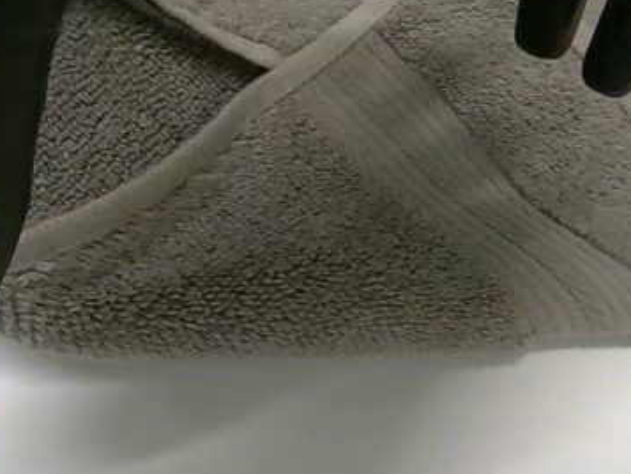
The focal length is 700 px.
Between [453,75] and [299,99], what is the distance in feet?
0.168

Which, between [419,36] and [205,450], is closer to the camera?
[205,450]

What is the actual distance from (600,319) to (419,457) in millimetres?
72

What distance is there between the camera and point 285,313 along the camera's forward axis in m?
0.175

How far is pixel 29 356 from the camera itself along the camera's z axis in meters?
0.160

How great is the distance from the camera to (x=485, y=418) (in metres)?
0.177

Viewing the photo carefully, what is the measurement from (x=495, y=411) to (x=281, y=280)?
65mm

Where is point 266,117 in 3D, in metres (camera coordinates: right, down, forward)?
(-0.014, -0.033, 0.195)

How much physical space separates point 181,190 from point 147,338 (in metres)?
0.040

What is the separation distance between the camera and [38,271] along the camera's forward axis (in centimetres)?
16.3

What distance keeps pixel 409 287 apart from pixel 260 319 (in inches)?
1.63

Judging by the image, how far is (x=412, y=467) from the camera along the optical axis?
16.7 centimetres

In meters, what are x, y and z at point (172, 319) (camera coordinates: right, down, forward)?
(-0.034, 0.020, 0.167)

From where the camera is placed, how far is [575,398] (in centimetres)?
18.6

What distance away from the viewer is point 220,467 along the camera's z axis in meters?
0.156

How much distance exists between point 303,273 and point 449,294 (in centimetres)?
4.1

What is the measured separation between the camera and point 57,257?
0.165 metres

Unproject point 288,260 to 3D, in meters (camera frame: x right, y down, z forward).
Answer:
(-0.007, 0.006, 0.182)

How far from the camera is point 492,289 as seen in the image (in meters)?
0.193
